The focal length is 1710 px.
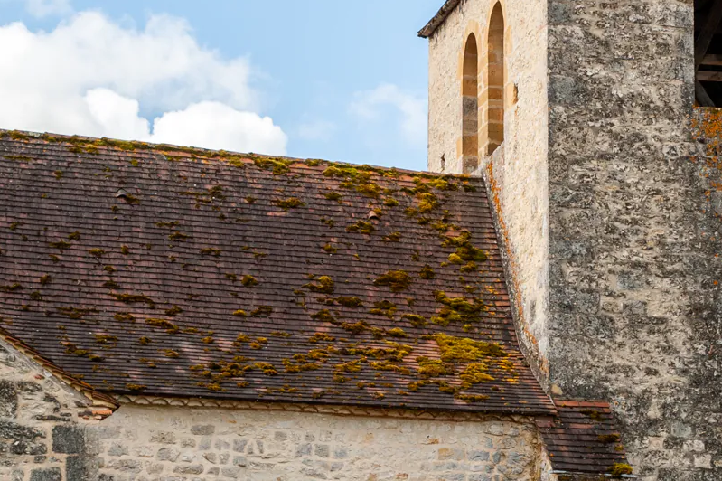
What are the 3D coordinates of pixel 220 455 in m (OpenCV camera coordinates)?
(-1.25, 1.91, 15.22)

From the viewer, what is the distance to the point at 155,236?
16943mm

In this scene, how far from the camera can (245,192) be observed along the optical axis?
706 inches

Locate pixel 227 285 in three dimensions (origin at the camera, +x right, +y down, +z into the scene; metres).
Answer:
(-1.30, 0.43, 16.56)

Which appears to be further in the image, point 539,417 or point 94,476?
point 539,417

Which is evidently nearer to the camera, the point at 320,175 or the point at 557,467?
the point at 557,467

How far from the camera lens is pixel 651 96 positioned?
17207 millimetres

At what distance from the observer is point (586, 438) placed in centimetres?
1583

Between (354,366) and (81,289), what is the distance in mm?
2664

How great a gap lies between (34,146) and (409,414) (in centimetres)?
507

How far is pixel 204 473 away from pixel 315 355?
158 cm

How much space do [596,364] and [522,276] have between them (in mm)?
1432

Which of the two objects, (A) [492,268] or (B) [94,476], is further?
(A) [492,268]

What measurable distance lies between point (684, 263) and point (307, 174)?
4223 mm

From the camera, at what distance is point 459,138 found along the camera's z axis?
2005cm

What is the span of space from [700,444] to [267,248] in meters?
4.68

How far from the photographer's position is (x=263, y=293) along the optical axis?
653 inches

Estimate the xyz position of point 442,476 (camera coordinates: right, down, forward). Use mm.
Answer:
(748, 2164, 15679)

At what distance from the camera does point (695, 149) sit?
675 inches

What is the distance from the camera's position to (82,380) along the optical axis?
13943 mm

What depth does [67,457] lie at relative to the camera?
13.1 meters
